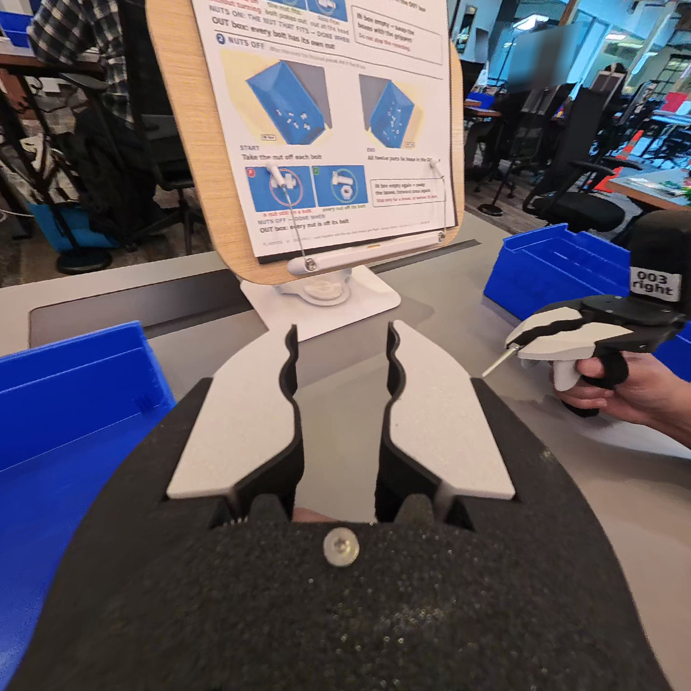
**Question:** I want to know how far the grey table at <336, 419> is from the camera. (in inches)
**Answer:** approximately 12.6 in

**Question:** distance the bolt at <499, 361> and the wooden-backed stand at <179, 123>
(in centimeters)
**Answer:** approximately 33.0 cm

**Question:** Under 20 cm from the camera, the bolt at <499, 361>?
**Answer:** no

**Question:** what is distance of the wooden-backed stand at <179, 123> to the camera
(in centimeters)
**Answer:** approximately 22.1 cm

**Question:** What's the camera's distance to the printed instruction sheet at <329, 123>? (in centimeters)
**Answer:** approximately 27.9 cm

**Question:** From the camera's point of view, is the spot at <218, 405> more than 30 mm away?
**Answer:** yes

